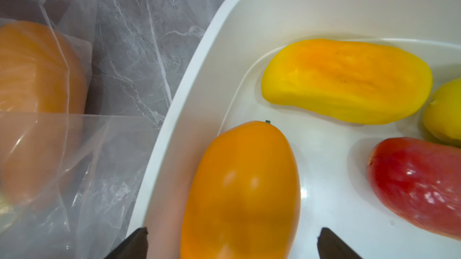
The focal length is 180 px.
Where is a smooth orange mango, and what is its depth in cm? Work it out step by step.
Pixel: (242, 208)
Edge pixels: (186, 205), (297, 222)
Size in the image = sqrt((297 - 186)**2 + (222 - 205)**2) = 112 px
Actual size ~ 8.1 cm
Distance = focal length * actual size / size in the image = 180 * 8.1 / 112 = 13.0 cm
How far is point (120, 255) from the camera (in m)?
0.073
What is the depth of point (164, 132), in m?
0.119
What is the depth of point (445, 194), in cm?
12.1
